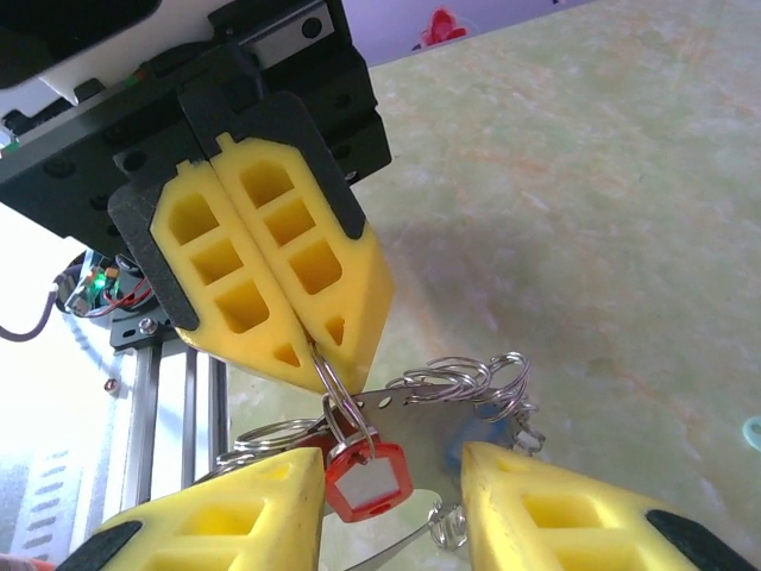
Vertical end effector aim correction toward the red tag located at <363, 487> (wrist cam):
Down
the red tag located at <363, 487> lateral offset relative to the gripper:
7 millimeters to the left
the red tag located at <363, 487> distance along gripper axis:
13 millimeters
